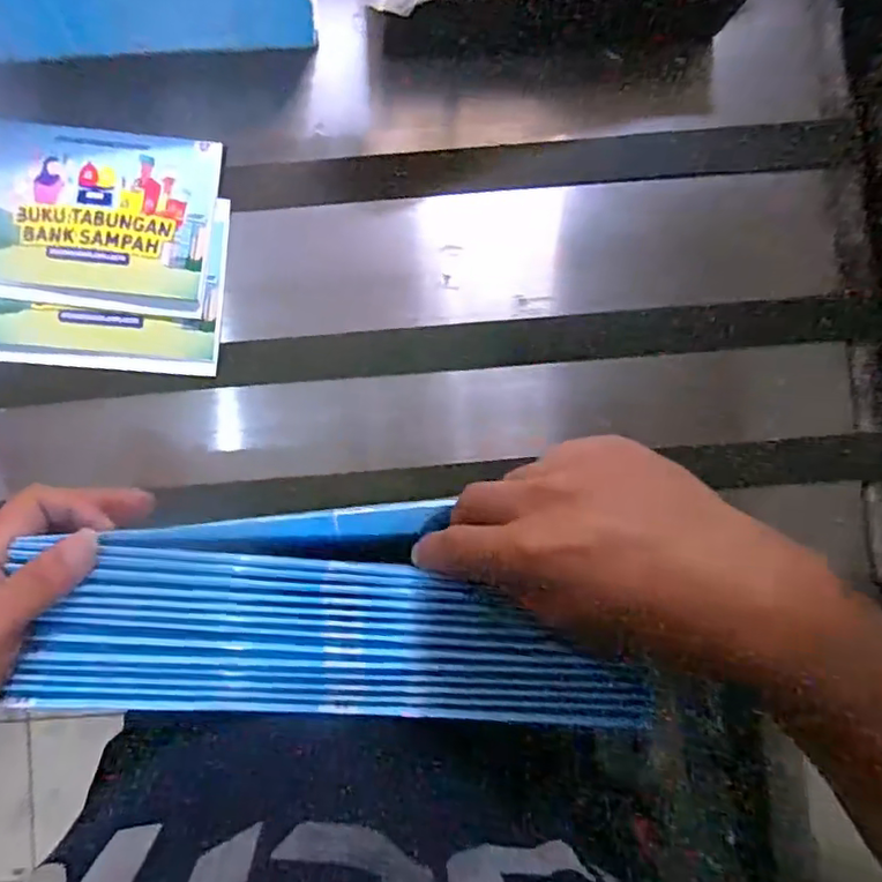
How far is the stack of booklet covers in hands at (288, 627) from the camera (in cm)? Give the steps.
Edge pixels: (4, 684), (653, 704)
Physical size: about 32.1 cm
Apparent size = sqrt((653 - 4)^2 + (704 - 684)^2) = 649 px
Focal length: about 670 px
Depth = focal length * physical size / apparent size = 670 * 32.1 / 649 = 33.1 cm
